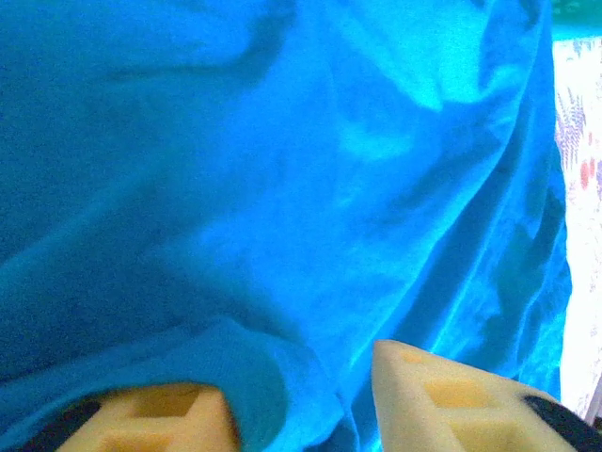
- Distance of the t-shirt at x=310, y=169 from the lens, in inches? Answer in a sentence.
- From the viewpoint of this photo, the t-shirt at x=310, y=169 is 5.9 inches away.
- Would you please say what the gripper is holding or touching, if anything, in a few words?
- It appears to be touching the fabric.
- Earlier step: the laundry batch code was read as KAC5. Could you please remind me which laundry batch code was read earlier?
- Batch code KAC5
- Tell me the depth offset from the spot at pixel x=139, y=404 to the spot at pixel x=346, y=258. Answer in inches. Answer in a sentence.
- The depth gap between the spot at pixel x=139, y=404 and the farther spot at pixel x=346, y=258 is 3.8 inches.
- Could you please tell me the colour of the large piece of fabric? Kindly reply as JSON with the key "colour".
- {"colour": "blue"}
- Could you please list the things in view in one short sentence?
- In view are a large blue cloth, two yellowish gripper fingers, a pale patterned surface and a teal object at the top right corner.
